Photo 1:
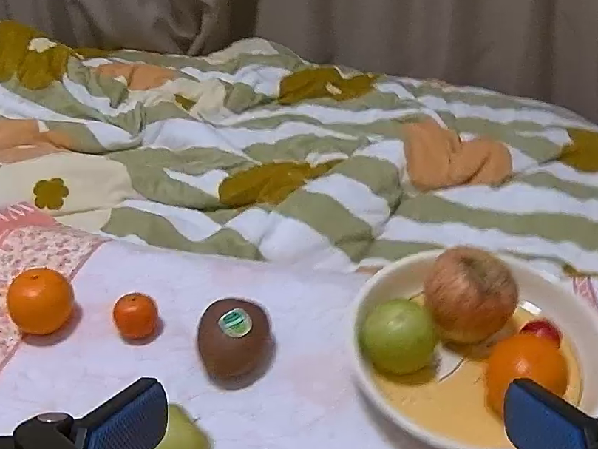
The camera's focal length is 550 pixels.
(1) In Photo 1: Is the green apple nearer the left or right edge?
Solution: right
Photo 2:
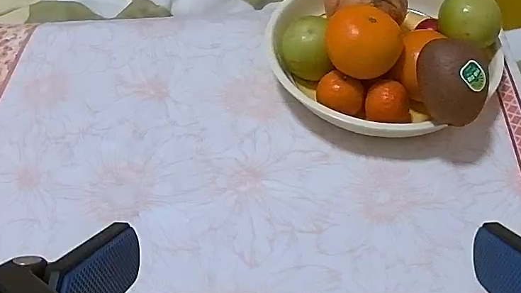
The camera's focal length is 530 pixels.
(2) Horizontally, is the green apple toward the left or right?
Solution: right
